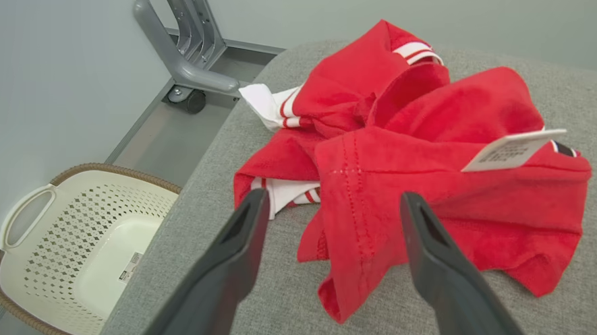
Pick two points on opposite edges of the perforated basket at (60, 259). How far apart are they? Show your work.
Physical size ≈ 25.6 cm
Endpoints: (25, 322), (114, 166)
Size in the image = √((114 - 25)² + (322 - 166)²) = 180 px
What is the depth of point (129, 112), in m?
0.65
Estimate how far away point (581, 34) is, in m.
0.49
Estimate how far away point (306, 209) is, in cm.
21.3
